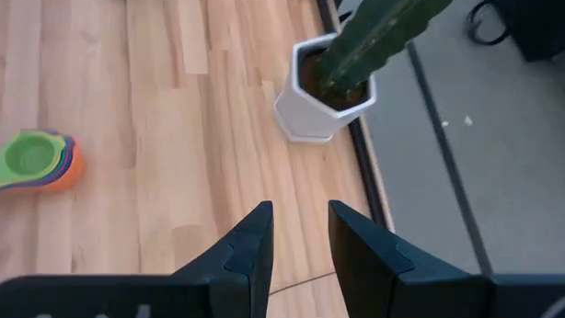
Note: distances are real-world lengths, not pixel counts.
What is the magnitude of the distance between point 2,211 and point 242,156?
1.165 feet

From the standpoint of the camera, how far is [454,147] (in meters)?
1.779

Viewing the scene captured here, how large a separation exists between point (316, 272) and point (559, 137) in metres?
2.374

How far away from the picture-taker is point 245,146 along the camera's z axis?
0.528 m

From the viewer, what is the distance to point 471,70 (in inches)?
79.50

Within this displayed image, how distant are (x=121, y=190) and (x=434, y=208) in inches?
62.83

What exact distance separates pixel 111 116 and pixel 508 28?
2.641 meters

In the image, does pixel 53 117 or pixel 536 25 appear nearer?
pixel 53 117

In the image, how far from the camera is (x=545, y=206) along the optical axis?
1.816 metres

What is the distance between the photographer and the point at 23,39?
1.591ft

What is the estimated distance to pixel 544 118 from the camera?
204.3 cm

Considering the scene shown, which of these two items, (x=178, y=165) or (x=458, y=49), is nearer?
(x=178, y=165)

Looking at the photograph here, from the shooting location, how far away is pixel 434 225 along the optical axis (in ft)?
5.216

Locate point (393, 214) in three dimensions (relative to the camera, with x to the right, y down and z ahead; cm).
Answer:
(57.1, 28.8, 154.8)

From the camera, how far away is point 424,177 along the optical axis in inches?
65.48

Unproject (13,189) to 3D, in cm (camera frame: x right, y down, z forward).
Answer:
(-39.2, 4.5, 41.9)

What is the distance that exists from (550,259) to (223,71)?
2124 millimetres

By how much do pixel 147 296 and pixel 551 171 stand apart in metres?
2.547

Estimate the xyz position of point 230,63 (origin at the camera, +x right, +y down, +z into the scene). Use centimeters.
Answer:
(-10.0, -18.2, 57.0)

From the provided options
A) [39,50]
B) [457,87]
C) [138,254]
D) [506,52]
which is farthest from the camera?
[506,52]

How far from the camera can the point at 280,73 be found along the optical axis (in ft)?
1.939

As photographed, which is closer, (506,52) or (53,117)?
(53,117)

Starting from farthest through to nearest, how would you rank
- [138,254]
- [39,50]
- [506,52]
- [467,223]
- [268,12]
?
[506,52] → [467,223] → [268,12] → [39,50] → [138,254]
